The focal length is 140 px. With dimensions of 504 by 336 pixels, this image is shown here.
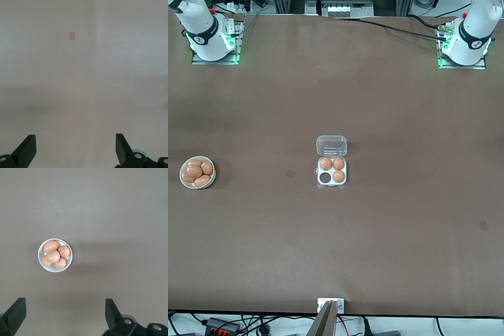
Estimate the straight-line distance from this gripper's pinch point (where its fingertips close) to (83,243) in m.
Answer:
0.36

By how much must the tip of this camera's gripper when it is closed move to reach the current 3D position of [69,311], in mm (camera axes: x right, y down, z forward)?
(-40, 184, 389)

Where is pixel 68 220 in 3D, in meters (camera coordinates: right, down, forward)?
(-0.055, -0.116, 0.488)

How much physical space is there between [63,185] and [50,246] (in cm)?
21.8

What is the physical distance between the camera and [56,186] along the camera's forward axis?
46.6 cm

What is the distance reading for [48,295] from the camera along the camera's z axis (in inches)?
21.16

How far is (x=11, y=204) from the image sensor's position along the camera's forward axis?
0.47 meters

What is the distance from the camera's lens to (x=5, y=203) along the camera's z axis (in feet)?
1.54

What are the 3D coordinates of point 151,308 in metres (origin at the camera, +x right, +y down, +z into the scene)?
(0.273, 0.229, 0.561)

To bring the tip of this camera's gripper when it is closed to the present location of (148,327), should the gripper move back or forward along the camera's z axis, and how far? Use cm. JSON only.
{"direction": "back", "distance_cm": 6.3}

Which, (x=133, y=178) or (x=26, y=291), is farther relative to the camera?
(x=26, y=291)

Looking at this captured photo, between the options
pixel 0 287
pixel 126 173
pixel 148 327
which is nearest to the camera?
pixel 148 327

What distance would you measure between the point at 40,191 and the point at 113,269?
1.280 ft

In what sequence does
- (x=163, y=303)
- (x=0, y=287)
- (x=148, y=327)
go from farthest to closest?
(x=163, y=303)
(x=0, y=287)
(x=148, y=327)

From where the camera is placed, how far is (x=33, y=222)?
0.48m

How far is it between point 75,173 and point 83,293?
44.3 centimetres

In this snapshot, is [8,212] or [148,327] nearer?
[148,327]

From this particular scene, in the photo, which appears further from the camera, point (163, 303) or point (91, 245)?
point (163, 303)

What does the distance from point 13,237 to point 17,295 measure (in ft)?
0.77

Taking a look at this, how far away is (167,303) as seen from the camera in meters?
0.56

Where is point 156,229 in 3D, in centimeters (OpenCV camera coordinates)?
(26.3, -8.3, 50.8)

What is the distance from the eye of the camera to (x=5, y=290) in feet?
1.73

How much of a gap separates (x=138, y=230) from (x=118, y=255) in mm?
119

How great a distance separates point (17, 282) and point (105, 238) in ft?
1.27

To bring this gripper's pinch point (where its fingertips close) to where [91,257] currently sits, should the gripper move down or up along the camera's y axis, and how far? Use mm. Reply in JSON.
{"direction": "up", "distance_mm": 40}

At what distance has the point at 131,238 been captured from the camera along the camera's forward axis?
0.51 m

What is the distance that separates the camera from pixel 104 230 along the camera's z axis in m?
0.50
